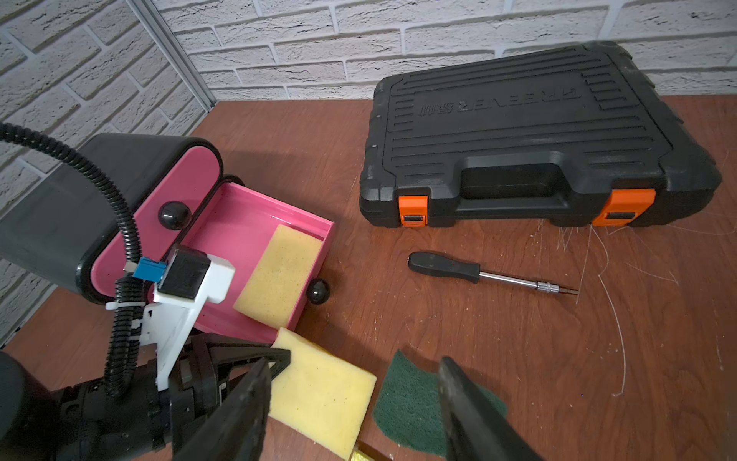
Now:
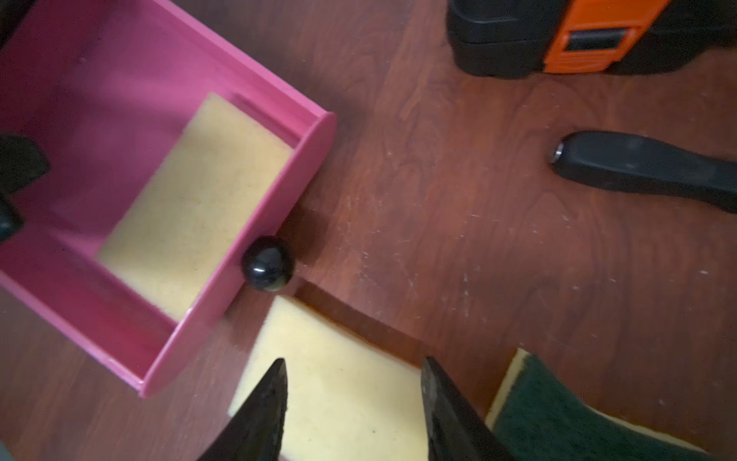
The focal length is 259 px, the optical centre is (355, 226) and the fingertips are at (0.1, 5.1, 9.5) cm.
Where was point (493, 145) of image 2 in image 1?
[387, 257]
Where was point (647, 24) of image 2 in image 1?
[426, 214]
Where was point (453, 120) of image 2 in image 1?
[370, 246]
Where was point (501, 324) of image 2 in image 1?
[391, 342]
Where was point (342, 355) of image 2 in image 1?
[316, 360]
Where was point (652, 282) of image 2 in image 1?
[449, 315]
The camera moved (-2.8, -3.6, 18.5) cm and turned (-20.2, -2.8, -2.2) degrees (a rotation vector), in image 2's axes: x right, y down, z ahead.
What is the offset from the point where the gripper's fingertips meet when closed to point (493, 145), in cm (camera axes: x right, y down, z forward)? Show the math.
Same point in image 1: (387, 257)
Lens distortion: small
Corrected for the turn = (387, 257) rotated by (20.2, 2.8, 2.2) degrees = (401, 166)
Shift in x = 401 - 493 = -92 px
Pixels from centre = 401 - 355 = 46 px
Depth = (focal length * move right - pixels from centre * move ahead) / shift = (259 * (-2.8) - 46 * 18.5) / (-92) = (-725.2 - 851) / (-92) = -1576.2 / (-92) = 17.1 cm
Right of the camera: about 9.1 cm
Down from the camera: about -5.0 cm
Offset = (right, down, depth) - fingertips = (9.1, -5.0, 17.1) - (0.1, 5.1, 9.5) = (9.0, -10.1, 7.6) cm
If I closed now, would that point be between the fingertips? no
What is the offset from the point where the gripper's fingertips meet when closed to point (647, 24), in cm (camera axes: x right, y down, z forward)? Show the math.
Same point in image 1: (426, 214)
Lens distortion: small
Corrected for the turn = (426, 214) rotated by (20.2, 2.8, 2.2) degrees = (449, 119)
Shift in x = 449 - 647 = -198 px
Pixels from centre = 449 - 355 = 94 px
Depth = (focal length * move right - pixels from centre * move ahead) / shift = (259 * (-2.8) - 94 * 18.5) / (-198) = (-725.2 - 1739) / (-198) = -2464.2 / (-198) = 12.4 cm
Right of the camera: about 14.1 cm
Down from the camera: about -9.0 cm
Offset = (right, down, depth) - fingertips = (14.1, -9.0, 12.4) - (0.1, 5.1, 9.5) = (14.0, -14.1, 2.9) cm
If I closed now, would that point be between the fingertips? no
